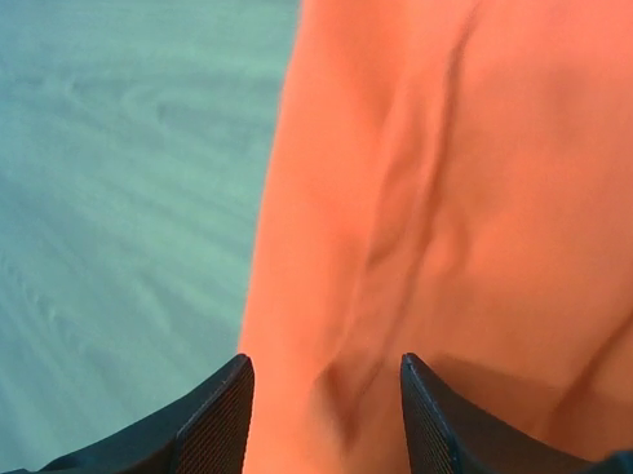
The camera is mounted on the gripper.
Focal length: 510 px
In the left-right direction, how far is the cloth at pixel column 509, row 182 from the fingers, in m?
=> right by 0.054 m
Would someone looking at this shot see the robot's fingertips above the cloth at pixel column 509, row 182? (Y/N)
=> N
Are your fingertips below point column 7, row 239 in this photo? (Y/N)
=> Y
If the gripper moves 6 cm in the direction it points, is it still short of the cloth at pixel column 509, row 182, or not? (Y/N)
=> N
